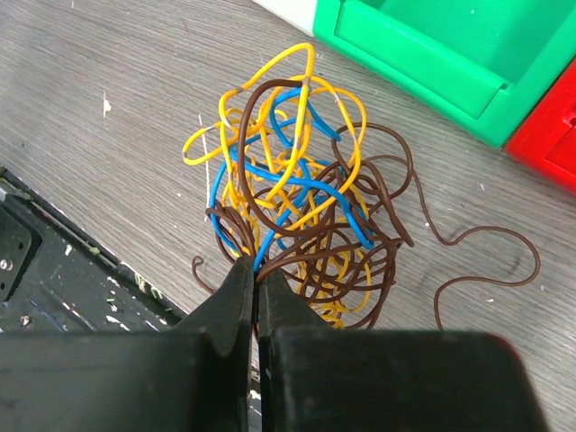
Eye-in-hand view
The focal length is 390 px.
If you measured straight from the surface at [558, 78] to the surface at [175, 160] with a ruler, what would you get? (Unit: metres) A rough figure will do. Answer in JSON.
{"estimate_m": 0.23}
Tell me how far into the scene the surface at [324, 161] sits, measured from the camera. (Unit: metres) A rough figure will do. Answer in JSON.
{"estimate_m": 0.23}
Estimate the real-world distance between the surface at [324, 161] and the surface at [108, 22]. (Unit: metres) A rough figure will do. Answer in JSON.
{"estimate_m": 0.25}
